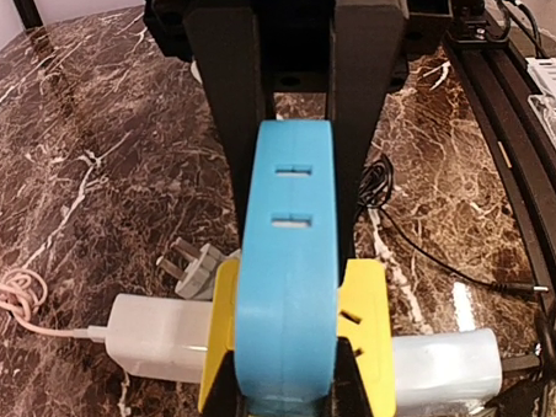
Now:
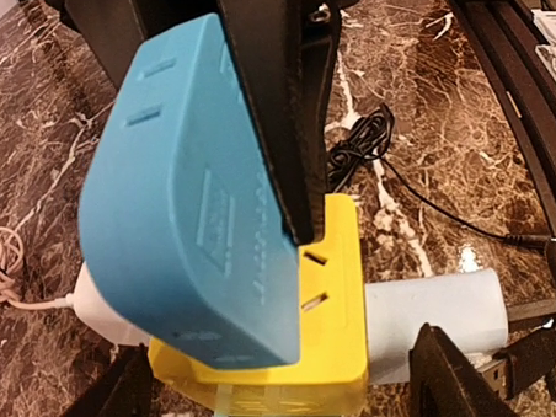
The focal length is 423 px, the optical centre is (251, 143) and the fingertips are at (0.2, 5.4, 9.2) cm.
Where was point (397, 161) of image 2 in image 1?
[393, 211]
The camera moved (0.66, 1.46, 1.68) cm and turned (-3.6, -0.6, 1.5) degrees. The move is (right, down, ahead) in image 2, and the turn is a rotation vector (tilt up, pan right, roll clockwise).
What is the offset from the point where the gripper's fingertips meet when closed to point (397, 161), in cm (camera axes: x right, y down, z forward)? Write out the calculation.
Match in image 1: (393, 211)
Lens distortion: too large to triangulate
Depth: about 25.2 cm
Right of the camera: about 9.1 cm
Down from the camera: about 1.1 cm
From the fingertips = (right, down, depth) - fingertips = (9.1, 1.1, 25.2) - (0.2, 5.4, 9.2) = (8.9, -4.3, 16.0) cm
Is that point where the fingertips would close? no
